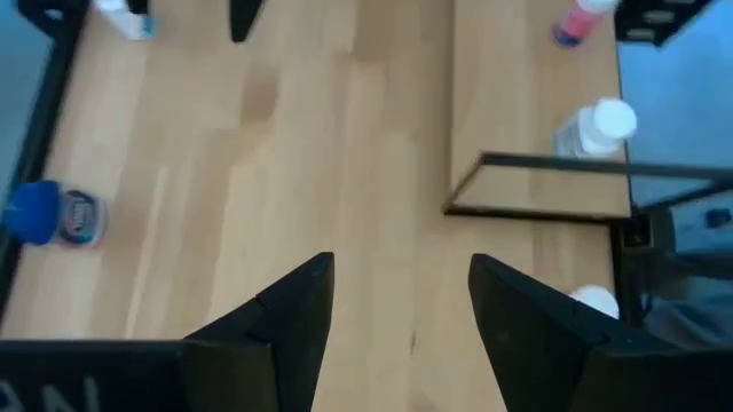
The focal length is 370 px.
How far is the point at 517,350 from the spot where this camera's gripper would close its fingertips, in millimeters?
40

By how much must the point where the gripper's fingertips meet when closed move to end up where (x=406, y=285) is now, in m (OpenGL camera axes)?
(0.032, -0.072, -0.329)

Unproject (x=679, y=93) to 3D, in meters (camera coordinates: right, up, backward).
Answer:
(1.145, 0.426, -1.355)

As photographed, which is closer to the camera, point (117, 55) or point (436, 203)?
point (436, 203)

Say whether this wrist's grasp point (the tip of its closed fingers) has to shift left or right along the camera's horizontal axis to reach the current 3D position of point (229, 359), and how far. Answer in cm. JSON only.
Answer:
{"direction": "left", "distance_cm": 2.8}

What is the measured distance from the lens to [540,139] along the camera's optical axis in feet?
1.419

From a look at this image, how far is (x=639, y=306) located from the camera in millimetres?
426

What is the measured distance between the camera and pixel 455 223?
0.457 metres

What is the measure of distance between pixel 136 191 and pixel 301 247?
8.96 inches

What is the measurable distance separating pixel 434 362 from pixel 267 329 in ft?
1.295

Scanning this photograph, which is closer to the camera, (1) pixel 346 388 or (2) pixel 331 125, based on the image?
(1) pixel 346 388

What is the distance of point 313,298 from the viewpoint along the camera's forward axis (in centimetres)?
8.2

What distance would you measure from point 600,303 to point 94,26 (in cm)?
74.4

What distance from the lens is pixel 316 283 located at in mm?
85

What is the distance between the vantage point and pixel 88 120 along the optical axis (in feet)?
1.629

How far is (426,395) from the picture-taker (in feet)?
1.335

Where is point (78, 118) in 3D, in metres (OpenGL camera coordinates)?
(-0.396, 0.122, -0.498)

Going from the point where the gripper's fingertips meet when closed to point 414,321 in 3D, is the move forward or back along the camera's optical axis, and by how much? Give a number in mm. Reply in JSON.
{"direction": "forward", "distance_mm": 318}

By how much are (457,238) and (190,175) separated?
34.8 centimetres

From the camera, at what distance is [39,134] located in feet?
1.568

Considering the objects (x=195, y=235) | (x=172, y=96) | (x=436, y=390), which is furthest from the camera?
(x=172, y=96)

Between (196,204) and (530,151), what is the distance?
412mm

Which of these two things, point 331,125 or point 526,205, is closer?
point 526,205

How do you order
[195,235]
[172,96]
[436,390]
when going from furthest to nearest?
[172,96]
[195,235]
[436,390]

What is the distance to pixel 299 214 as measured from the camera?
18.19 inches

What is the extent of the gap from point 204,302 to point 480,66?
1.439ft

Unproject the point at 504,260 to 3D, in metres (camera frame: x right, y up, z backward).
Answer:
(0.161, -0.063, -0.445)
